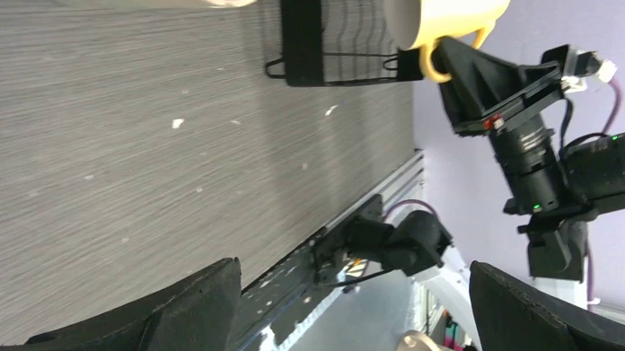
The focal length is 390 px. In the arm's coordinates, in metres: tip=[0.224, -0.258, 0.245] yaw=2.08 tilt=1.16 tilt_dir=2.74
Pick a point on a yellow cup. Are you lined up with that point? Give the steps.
Yellow cup: at (422, 20)
Spot straight below the gripper: (53, 198)
Error right in the picture ≈ 0.227 m
Error up in the picture ≈ 0.131 m
Picture right, in the arm's axes = (cos(yaw), sin(yaw)) = (cos(2.08), sin(2.08)) = (-0.487, 0.873)
Picture up, in the arm's axes = (-sin(yaw), cos(yaw)) = (-0.873, -0.487)
Move = error right * picture right + error up * picture up = 0.227 * (-0.487, 0.873) + 0.131 * (-0.873, -0.487) = (-0.225, 0.134) m
Goal = tip + move = (0.224, -0.258) + (-0.225, 0.134) = (-0.001, -0.124) m
Length of the move = sqrt((-0.225)^2 + 0.134^2) = 0.262 m
Lined up (within 0.02 m)? 0.262 >= 0.02, so no
